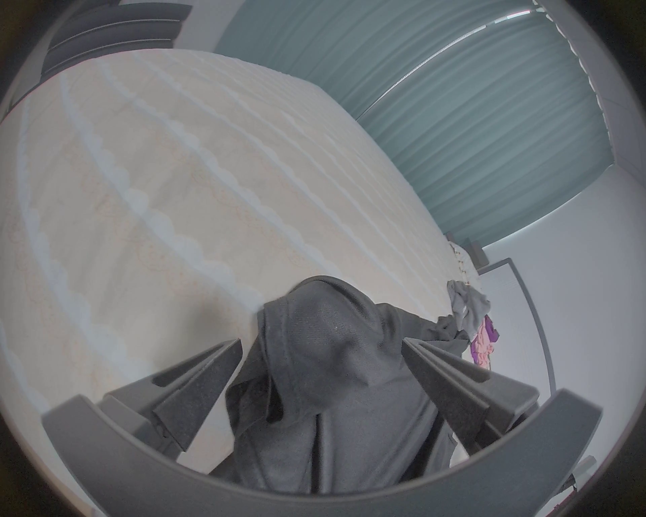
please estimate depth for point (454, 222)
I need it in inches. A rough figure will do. 55
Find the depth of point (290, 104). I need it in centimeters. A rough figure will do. 33
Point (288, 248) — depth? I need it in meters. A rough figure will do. 0.16
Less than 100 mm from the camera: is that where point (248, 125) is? no
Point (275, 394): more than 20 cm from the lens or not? no
